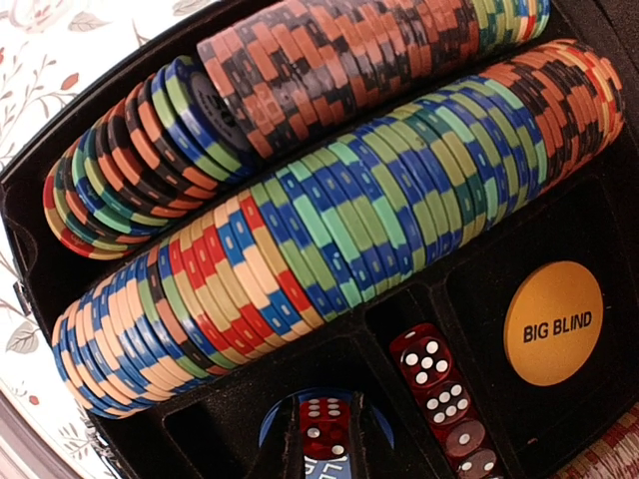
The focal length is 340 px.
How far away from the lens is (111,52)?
0.113 metres

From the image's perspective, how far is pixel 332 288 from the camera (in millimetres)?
71

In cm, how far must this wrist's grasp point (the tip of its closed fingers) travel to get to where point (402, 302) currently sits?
4.2

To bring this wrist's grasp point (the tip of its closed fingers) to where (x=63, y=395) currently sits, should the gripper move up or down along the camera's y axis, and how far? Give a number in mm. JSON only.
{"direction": "down", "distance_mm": 21}

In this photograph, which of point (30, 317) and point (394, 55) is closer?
point (394, 55)

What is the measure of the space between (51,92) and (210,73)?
116 mm

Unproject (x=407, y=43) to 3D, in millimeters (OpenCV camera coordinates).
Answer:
(21, -47, 71)

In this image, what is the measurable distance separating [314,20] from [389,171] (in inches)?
1.56

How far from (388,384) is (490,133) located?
75 mm

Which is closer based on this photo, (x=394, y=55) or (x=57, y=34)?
(x=394, y=55)

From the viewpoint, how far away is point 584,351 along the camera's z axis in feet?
0.335

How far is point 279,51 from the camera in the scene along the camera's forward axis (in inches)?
2.66

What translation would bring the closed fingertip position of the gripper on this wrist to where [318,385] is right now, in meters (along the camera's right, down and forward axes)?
(-0.002, -0.002, 0.014)

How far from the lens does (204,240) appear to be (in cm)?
7.1

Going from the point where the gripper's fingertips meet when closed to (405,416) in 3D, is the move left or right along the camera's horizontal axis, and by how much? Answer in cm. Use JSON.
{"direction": "right", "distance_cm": 2.6}

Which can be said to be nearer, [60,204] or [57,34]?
[60,204]

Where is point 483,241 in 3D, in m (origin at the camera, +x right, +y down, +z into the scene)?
(0.045, 0.001, 0.088)

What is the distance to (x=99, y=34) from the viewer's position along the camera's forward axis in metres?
0.113

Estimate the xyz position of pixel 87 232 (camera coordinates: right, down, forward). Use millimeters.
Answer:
(-63, -1, 77)

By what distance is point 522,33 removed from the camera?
79 millimetres

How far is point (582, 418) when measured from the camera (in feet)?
0.324

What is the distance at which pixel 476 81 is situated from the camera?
73 mm

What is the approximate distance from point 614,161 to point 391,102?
0.079m

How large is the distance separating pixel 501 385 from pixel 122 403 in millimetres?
126

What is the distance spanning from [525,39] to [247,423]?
0.162m
